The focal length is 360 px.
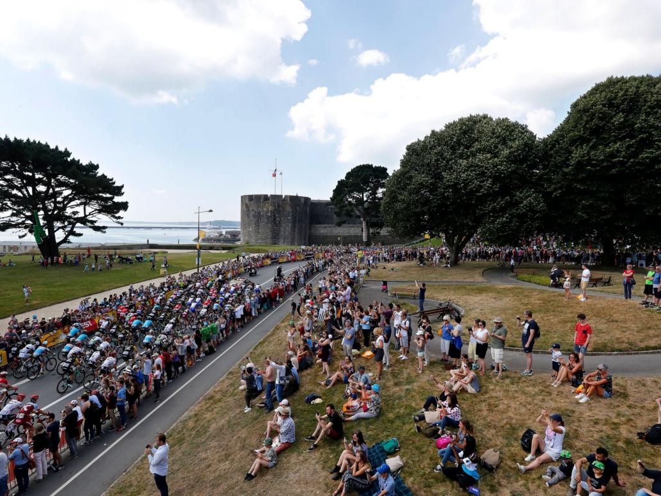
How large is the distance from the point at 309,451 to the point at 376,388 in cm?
234

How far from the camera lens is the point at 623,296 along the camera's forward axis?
17.7 meters

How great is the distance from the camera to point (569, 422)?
8.06 m

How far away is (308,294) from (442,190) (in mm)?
14342

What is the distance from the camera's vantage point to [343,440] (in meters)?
8.45

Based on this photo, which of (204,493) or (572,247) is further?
(572,247)

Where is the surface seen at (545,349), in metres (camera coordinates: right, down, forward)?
(7.35, 3.48, 12.55)

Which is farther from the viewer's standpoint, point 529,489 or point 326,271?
point 326,271

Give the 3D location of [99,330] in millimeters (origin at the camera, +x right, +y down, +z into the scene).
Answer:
(-10883, 3909, 17092)

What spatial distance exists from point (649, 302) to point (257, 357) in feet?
55.2

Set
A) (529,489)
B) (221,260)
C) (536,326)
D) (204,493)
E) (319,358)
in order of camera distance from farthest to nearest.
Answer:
1. (221,260)
2. (319,358)
3. (536,326)
4. (204,493)
5. (529,489)

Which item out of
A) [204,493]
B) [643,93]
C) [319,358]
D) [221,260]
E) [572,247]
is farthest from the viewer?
[221,260]

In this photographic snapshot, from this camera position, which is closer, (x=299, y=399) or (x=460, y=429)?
(x=460, y=429)

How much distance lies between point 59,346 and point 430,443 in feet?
61.5

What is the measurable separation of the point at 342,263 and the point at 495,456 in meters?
32.1

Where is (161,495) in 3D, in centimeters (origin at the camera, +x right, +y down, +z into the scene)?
(-378, 555, 813)

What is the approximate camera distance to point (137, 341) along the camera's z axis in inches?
721

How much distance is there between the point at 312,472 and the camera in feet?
26.0

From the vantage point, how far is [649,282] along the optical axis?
15.0 m

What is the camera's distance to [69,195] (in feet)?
140

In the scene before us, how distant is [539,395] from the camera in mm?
9272

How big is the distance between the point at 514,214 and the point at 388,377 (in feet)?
66.5

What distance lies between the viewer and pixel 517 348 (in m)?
13.1
